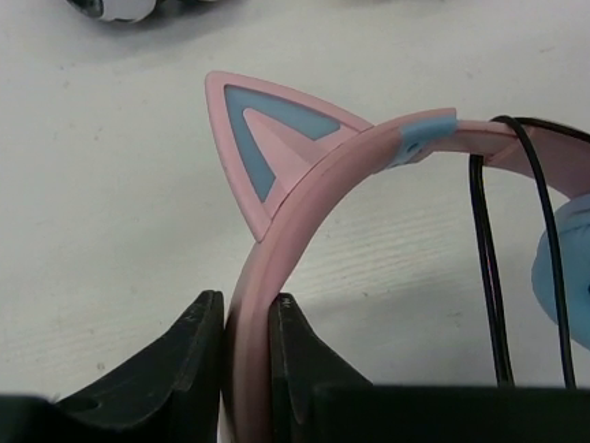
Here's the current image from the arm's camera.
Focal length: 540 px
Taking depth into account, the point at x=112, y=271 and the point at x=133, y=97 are 116 millimetres apart.
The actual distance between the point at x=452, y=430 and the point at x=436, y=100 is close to 356 millimetres.
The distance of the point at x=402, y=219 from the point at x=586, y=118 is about 151 millimetres.
